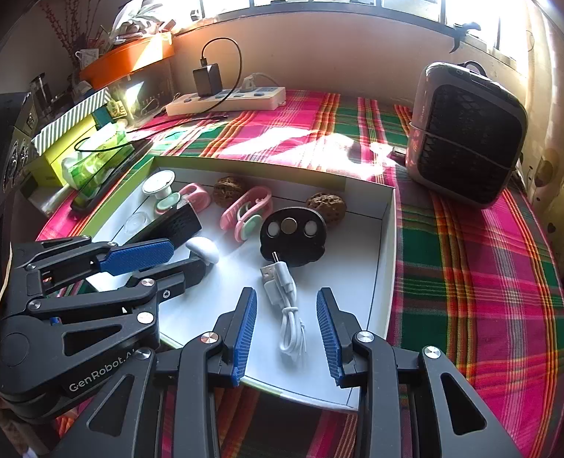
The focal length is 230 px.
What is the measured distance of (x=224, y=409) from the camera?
9.6 cm

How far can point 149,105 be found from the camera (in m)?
0.454

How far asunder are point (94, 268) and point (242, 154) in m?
0.197

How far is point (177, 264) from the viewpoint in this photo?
12.2cm

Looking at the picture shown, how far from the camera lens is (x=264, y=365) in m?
0.113

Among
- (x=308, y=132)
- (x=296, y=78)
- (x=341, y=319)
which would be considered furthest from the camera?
(x=296, y=78)

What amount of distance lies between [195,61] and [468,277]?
0.685 metres

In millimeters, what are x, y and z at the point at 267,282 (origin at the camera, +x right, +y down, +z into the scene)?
(-10, 34, 142)

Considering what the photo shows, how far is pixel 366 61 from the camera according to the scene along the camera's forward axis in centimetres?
35.3

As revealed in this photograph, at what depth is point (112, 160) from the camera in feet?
0.969

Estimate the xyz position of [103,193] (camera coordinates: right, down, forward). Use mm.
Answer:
(-243, -51, 237)

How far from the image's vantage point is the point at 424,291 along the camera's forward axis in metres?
0.133

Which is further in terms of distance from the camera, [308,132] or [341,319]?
[308,132]

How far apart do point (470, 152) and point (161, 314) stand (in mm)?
282

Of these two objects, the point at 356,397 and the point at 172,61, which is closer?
the point at 356,397

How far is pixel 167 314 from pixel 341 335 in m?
0.119

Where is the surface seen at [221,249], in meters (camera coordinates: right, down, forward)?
(-0.046, 0.015, 0.168)

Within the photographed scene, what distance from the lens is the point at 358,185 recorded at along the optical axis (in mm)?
159

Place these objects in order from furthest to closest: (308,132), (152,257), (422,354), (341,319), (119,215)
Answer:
1. (308,132)
2. (119,215)
3. (152,257)
4. (341,319)
5. (422,354)

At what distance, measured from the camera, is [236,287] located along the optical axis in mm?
147

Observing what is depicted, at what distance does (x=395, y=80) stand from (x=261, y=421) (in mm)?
554

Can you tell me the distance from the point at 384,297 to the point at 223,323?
0.266ft

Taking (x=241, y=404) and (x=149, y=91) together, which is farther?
(x=149, y=91)
